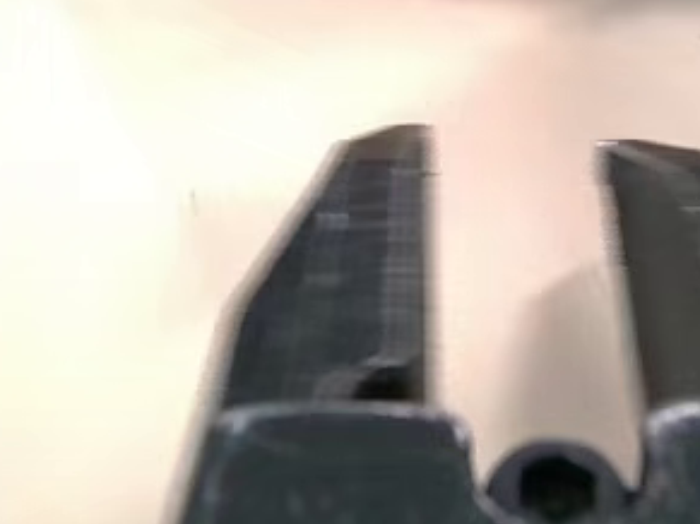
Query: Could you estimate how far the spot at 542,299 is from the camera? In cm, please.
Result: 12.0
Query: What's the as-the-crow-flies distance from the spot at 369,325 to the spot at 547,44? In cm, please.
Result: 8.2
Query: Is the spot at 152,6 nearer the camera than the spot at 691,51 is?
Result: No
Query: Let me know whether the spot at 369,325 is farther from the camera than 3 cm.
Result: Yes
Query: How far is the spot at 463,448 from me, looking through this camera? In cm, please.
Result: 5.4
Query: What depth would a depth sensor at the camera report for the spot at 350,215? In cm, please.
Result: 7.9
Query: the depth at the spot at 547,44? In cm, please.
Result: 13.6
